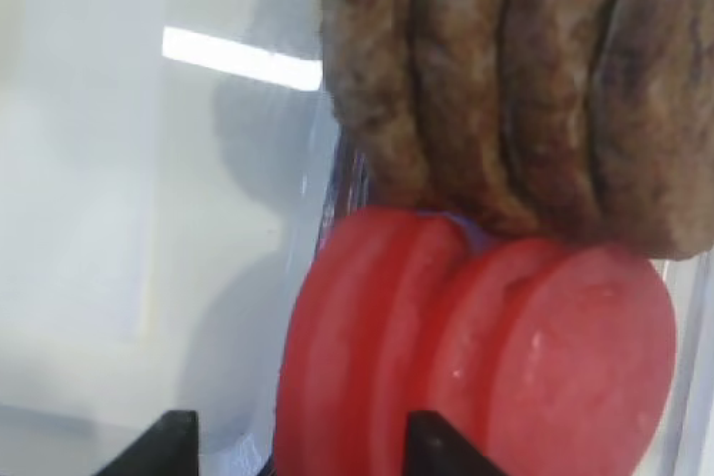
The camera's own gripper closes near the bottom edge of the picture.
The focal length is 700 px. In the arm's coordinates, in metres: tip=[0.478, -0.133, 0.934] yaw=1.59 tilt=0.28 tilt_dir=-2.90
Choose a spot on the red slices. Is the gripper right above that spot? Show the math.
Red slices: at (486, 370)
Where the gripper would land: (309, 421)
Error right in the picture ≈ 0.043 m
Error up in the picture ≈ 0.007 m
Picture right, in the arm's axes = (cos(yaw), sin(yaw)) = (cos(1.59), sin(1.59)) = (-0.019, 1.000)
Picture up, in the arm's axes = (-sin(yaw), cos(yaw)) = (-1.000, -0.019)
Move = error right * picture right + error up * picture up = 0.043 * (-0.019, 1.000) + 0.007 * (-1.000, -0.019) = (-0.008, 0.043) m
Goal = tip + move = (0.478, -0.133) + (-0.008, 0.043) = (0.470, -0.090) m
Distance to move = sqrt((-0.008)^2 + 0.043^2) = 0.044 m
Lined up (within 0.02 m)? 0.044 >= 0.02, so no
